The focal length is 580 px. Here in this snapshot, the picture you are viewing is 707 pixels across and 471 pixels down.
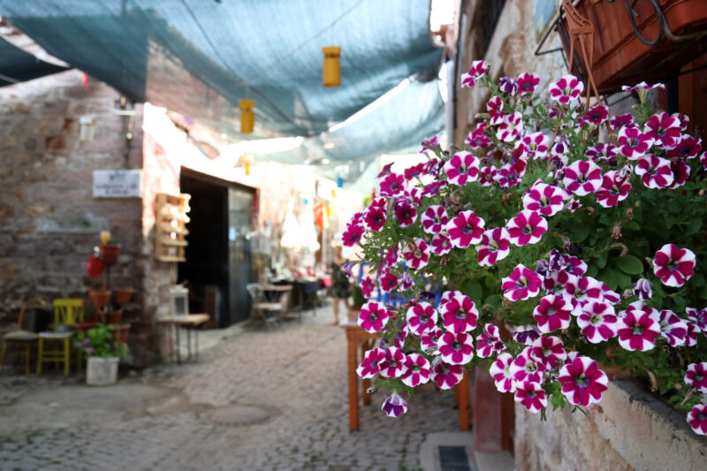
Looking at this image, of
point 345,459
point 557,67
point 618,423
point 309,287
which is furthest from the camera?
point 309,287

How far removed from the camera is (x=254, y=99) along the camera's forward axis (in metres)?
5.49

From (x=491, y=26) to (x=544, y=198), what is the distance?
3.17 metres

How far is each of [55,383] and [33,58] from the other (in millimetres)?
3291

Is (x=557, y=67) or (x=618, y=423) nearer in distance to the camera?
(x=618, y=423)

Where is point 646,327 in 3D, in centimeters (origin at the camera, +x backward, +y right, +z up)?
(-89, 45, -14)

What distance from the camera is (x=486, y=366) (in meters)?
1.19

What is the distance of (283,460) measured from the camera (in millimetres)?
3764

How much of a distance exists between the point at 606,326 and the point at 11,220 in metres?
7.77

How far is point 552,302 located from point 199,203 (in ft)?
33.8

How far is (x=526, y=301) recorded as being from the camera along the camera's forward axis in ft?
3.35

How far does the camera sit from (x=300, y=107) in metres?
5.80

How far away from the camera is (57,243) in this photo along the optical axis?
702 cm

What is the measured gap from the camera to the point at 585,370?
922 millimetres

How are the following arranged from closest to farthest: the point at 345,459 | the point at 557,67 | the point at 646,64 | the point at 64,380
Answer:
the point at 646,64, the point at 557,67, the point at 345,459, the point at 64,380

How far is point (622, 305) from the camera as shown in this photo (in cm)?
96

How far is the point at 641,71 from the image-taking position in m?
1.22

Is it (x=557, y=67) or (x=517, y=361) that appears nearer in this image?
(x=517, y=361)

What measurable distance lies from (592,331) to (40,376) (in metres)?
6.83

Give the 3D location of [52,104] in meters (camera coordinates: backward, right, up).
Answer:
(-7.13, -3.71, 1.61)

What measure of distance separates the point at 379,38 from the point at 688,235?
4101 millimetres

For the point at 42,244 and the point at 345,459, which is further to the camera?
the point at 42,244

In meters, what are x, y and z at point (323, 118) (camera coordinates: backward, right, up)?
(-6.20, -0.32, 1.25)
